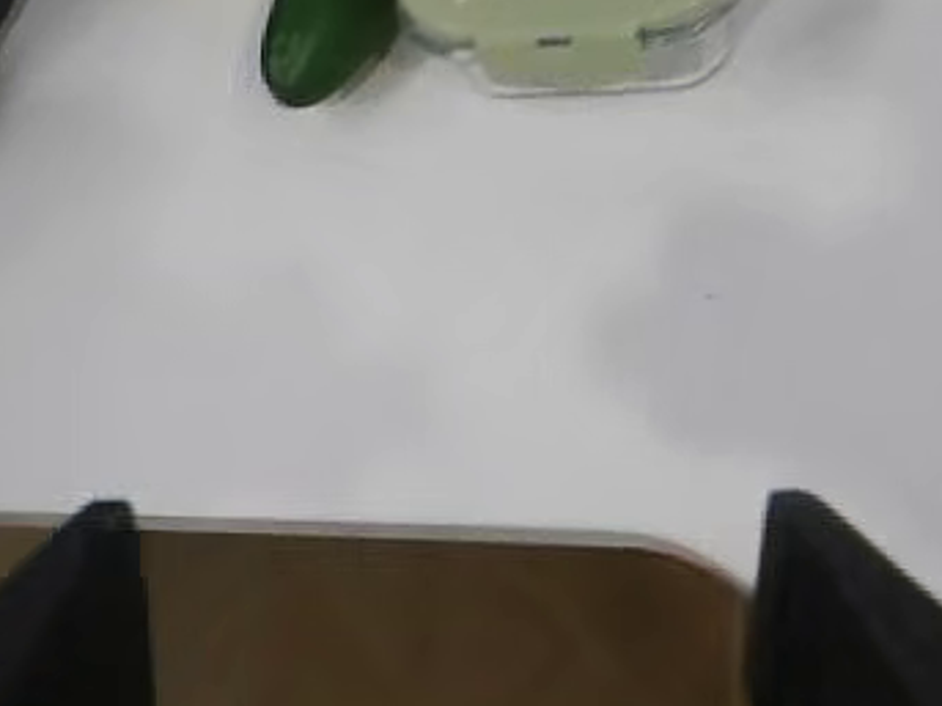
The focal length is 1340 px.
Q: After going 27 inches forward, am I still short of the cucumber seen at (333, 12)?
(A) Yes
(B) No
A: (B) No
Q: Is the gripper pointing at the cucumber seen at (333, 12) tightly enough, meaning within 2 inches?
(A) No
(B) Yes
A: (B) Yes
